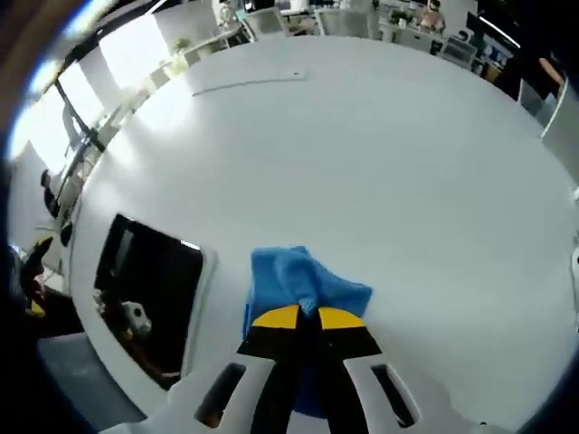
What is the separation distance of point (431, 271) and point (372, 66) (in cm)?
44.1

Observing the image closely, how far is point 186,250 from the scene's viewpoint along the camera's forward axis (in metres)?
0.154

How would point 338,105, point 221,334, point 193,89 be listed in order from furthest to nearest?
point 193,89 > point 338,105 > point 221,334

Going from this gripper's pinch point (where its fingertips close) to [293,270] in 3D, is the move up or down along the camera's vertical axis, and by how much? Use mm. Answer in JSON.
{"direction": "up", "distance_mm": 24}

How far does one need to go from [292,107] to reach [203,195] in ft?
0.563

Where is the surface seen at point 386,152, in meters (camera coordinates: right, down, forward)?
(0.093, -0.074, 0.180)

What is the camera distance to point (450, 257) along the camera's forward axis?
4.90 inches

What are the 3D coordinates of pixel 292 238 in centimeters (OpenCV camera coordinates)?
(-0.6, 1.3, 15.2)

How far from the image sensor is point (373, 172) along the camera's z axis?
170 mm

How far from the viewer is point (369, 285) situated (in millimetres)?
128

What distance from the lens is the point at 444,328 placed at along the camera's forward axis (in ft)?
0.330

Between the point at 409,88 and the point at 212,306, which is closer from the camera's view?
the point at 212,306

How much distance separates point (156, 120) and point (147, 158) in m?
0.179

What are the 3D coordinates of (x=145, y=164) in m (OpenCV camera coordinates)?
(-0.272, -0.102, 0.244)

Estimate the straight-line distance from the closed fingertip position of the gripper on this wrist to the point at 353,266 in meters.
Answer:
0.037

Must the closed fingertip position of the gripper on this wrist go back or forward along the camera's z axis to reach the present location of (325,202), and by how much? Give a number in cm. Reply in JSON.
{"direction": "forward", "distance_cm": 3.5}

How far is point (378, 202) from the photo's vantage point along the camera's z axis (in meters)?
0.156

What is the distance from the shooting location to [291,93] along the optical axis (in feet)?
0.846

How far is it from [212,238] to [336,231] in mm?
110

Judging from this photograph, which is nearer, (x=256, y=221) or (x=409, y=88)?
(x=256, y=221)

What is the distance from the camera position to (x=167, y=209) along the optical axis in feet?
0.612

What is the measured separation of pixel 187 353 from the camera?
0.375 ft

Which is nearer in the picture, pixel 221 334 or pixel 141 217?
pixel 221 334

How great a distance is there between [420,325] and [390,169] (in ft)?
0.475

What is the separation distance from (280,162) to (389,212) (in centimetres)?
11.6

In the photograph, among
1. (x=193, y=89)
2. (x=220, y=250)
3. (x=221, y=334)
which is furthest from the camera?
(x=193, y=89)

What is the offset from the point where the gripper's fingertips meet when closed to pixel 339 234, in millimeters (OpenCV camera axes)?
(20, -45, 20)
